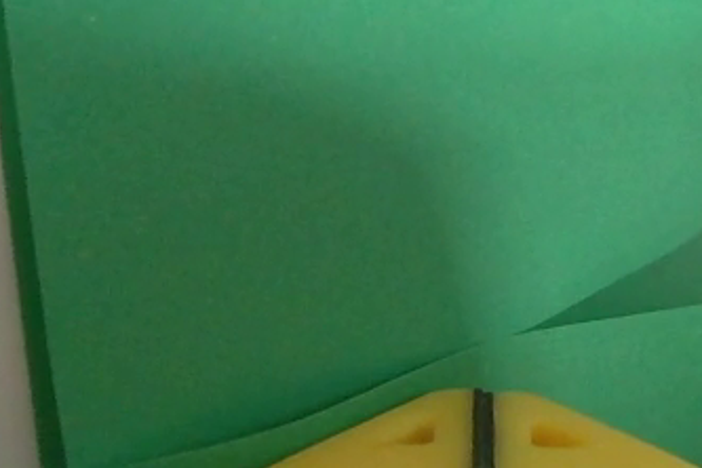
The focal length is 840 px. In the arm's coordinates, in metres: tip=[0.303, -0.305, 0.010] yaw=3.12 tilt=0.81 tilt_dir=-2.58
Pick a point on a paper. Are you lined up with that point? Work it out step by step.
Paper: pixel (346, 1)
Where the gripper would land if lowered straight down: (462, 425)
Gap right in the image ≈ -0.016 m
Gap up in the image ≈ 0.048 m
Image right, in the arm's axes = (cos(yaw), sin(yaw)) = (cos(3.12), sin(3.12)) = (-1.000, 0.022)
Image up, in the arm's axes = (-sin(yaw), cos(yaw)) = (-0.022, -1.000)
Move = gap right × image right + gap up × image up = -0.016 × (-1.000, 0.022) + 0.048 × (-0.022, -1.000) = (0.015, -0.048) m
Target = tip + move = (0.303, -0.305) + (0.015, -0.048) = (0.318, -0.353) m
Distance to move = √(0.015² + (-0.048)²) = 0.050 m
Lined up (within 0.02 m)? 0.050 ≥ 0.02, so no
